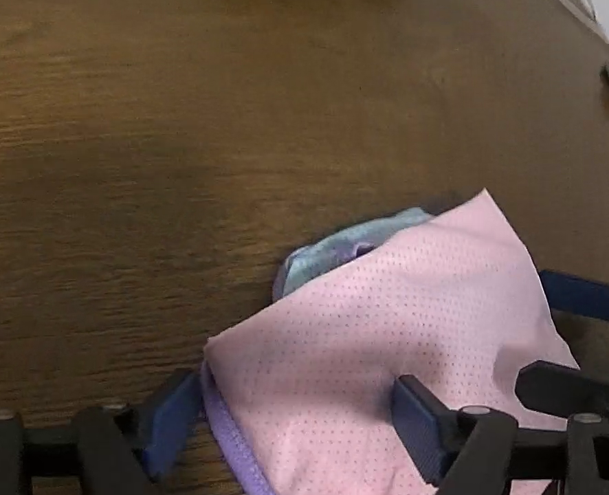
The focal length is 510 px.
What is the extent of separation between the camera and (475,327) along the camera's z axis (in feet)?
0.591

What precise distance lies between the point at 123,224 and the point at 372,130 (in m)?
0.130

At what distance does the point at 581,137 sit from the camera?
33.0 centimetres

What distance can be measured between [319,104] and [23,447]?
0.203m

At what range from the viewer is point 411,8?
1.038 ft

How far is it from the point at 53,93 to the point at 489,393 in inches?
8.38

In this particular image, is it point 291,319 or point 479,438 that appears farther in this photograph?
point 291,319

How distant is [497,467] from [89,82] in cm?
20.8

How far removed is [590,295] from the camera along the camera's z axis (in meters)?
0.220

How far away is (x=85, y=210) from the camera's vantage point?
177 millimetres

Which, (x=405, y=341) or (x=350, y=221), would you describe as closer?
(x=405, y=341)

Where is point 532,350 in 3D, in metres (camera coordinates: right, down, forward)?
(0.093, 0.042, 0.193)

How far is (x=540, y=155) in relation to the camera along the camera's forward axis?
296 mm

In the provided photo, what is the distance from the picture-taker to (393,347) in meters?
0.164

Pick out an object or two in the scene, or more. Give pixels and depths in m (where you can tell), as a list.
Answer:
- folded pink mesh garment [380, 339]
- brown wooden table [23, 112]: 0.184 m

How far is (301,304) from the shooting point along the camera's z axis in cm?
15.5

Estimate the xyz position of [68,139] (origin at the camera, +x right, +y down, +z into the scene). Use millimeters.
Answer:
(-94, -44, 187)

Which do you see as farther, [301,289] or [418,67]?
[418,67]
